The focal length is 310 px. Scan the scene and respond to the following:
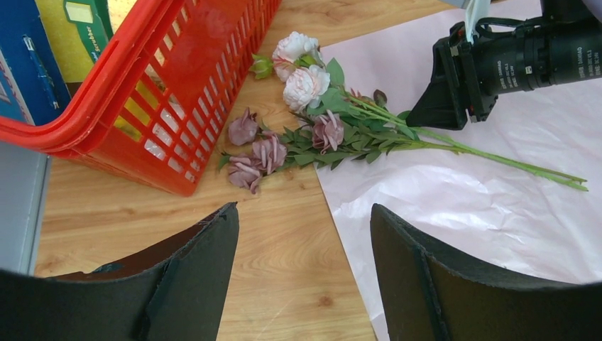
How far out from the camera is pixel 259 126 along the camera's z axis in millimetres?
428

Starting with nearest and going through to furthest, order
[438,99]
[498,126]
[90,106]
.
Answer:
[90,106] → [438,99] → [498,126]

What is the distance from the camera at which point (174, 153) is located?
0.990 feet

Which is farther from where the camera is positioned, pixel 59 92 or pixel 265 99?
pixel 265 99

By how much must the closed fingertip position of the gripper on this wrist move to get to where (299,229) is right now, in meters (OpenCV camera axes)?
(-0.007, 0.052, 0.229)

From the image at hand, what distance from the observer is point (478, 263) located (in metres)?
0.082

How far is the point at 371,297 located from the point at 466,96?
24.5 centimetres

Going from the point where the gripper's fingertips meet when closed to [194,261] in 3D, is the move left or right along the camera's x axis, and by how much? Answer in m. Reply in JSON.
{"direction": "left", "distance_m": 0.031}

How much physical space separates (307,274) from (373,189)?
0.439 feet

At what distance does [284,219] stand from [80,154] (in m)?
0.242

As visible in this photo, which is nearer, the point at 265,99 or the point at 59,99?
the point at 59,99

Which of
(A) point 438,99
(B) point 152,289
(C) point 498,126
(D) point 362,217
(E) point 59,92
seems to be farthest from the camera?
(C) point 498,126

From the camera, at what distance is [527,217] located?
37.6 cm

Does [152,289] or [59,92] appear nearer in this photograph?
[152,289]

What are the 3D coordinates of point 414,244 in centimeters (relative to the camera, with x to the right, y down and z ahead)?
(3.3, 2.2, 9.4)

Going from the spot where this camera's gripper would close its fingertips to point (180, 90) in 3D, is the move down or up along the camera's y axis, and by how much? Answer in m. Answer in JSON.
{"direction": "up", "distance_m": 0.092}

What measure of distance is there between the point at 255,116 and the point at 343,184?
0.156 metres

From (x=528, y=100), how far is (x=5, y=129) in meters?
0.558

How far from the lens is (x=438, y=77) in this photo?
331 mm

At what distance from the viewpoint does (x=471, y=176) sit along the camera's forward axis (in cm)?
39.7

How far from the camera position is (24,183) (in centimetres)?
42.0

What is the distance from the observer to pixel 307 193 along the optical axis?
394 millimetres

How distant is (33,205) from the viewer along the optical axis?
0.424 meters

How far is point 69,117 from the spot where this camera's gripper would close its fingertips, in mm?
137

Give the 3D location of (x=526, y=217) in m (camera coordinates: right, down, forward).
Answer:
(0.272, 0.054, 0.376)

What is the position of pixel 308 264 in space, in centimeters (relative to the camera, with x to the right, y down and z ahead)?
(0.2, 10.8, 36.4)

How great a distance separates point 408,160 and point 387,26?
23.4 cm
